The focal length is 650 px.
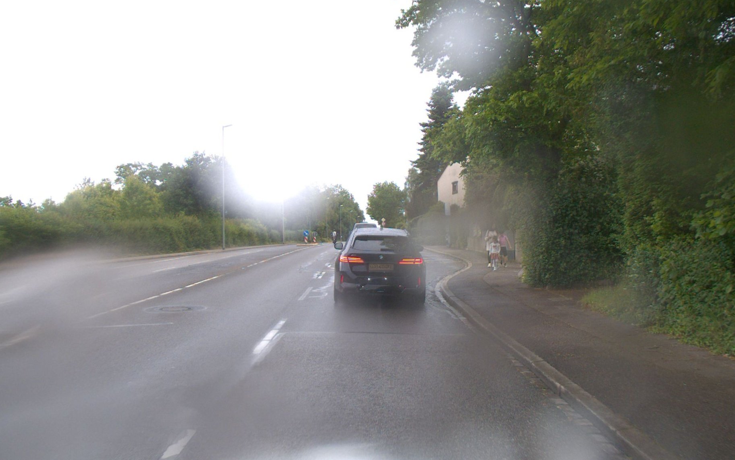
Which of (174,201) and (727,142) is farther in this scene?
(174,201)

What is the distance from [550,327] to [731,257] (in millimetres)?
2755

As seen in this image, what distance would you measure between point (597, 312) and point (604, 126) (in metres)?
2.94

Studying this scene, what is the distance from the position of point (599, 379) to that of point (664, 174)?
149 inches

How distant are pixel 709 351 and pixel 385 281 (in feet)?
19.9

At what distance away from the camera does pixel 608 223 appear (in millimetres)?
14414

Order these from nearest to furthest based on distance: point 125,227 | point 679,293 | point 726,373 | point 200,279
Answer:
point 726,373
point 679,293
point 200,279
point 125,227

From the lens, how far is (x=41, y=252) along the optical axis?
32.7m

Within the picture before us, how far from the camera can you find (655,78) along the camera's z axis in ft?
30.6

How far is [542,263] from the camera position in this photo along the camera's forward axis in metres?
14.7

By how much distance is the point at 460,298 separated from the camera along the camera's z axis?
14.0 meters

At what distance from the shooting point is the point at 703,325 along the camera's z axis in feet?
25.1

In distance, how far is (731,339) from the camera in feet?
23.5

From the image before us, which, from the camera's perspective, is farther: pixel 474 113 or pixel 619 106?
pixel 474 113

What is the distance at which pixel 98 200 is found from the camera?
41.2m

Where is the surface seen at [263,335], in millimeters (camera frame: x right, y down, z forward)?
(-1467, 1418, 9262)

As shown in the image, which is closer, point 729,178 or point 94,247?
point 729,178

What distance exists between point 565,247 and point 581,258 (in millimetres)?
450

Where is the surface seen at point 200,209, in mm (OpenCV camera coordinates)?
(-14290, -1663, 56112)

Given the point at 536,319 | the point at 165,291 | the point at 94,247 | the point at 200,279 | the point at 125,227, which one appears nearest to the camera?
the point at 536,319

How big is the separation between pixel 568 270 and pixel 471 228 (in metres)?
27.7

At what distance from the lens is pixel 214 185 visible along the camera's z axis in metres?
55.4

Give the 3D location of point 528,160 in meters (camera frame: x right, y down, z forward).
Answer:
(3.79, -1.56, 15.26)
